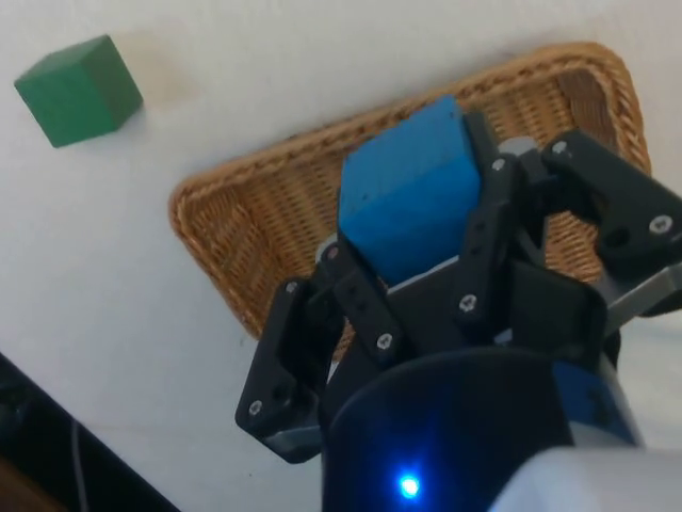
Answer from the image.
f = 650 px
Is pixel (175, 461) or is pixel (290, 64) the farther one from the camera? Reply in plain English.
Comparing how far pixel (175, 461) and pixel (290, 64) are from the camera, the farther is pixel (175, 461).
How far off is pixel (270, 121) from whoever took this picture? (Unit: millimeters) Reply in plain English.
Relative to the camera, pixel (270, 121) sits at a depth of 459 mm.
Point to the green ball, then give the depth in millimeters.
I can't see the green ball here.
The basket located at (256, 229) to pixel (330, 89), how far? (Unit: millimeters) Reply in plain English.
Taking depth into account, the basket located at (256, 229) and pixel (330, 89) are 124 mm apart.
